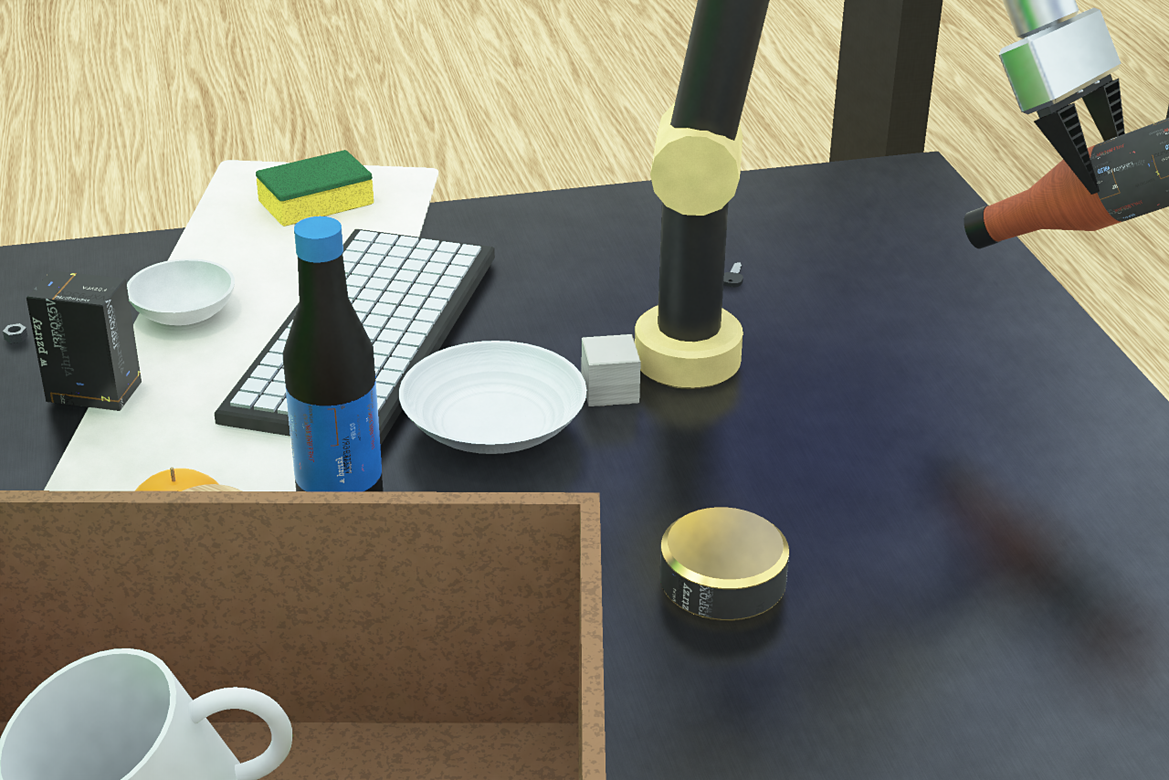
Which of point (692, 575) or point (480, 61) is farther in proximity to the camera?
point (480, 61)

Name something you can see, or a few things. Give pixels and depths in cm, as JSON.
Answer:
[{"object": "nut", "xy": [15, 333], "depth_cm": 143.8}, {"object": "bowl", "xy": [181, 290], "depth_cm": 149.8}]

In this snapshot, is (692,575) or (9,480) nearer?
(692,575)

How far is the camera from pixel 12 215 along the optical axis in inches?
125.60

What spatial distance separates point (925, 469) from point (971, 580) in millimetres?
127

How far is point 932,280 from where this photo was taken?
1.540 meters

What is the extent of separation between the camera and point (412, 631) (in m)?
1.038

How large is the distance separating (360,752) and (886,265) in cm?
72.1

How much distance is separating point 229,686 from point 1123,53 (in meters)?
3.250

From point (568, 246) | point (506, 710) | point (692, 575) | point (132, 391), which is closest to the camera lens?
point (506, 710)

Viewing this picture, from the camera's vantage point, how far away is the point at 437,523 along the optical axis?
3.263ft

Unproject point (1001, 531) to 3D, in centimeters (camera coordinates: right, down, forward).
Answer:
(29.3, 9.9, 124.7)

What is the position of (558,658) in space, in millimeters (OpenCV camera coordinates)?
(-15, 159, 1050)

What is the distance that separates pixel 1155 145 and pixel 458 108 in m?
2.464

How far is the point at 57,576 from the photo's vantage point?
1014 mm

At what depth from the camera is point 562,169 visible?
11.033ft

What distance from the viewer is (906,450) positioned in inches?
52.24

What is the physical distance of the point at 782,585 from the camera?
1.171 meters
